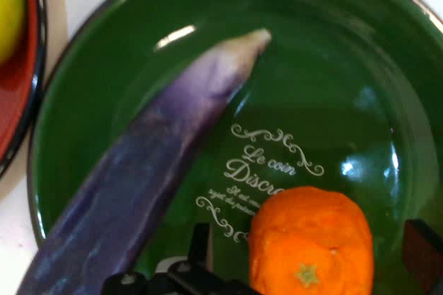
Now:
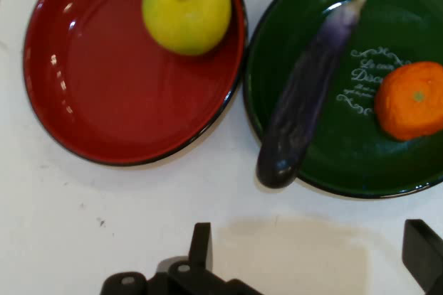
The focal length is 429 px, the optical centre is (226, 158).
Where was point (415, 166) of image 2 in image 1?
out of view
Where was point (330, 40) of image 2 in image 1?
[180, 120]
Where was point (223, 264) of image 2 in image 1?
out of view
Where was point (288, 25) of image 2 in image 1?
[130, 59]
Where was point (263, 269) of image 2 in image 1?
out of view
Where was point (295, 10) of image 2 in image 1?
[142, 34]
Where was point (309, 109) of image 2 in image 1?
[105, 259]
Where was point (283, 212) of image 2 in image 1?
out of view
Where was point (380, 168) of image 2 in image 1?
out of view
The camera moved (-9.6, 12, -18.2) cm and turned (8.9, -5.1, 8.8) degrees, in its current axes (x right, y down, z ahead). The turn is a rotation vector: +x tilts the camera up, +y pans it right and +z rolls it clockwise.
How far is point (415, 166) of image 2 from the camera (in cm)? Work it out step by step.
Same point in image 1: out of view, so can't triangulate
Depth by eye: about 38.7 cm
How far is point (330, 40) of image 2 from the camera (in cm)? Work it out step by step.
Same point in image 1: (180, 120)
Lens distortion: small
Without the rotation = (180, 120) rotated by (-8.9, 5.1, -8.8) degrees = (218, 191)
Disparity in y = 191 - 40 = 151 px
Pixels from centre = 191 - 158 = 33 px
Depth = (focal length * move down - pixels from centre * move ahead) / disparity = (429 * 12 - 33 * (-18.2)) / 151 = (5148 - (-600.6)) / 151 = 5748.6 / 151 = 38.1 cm
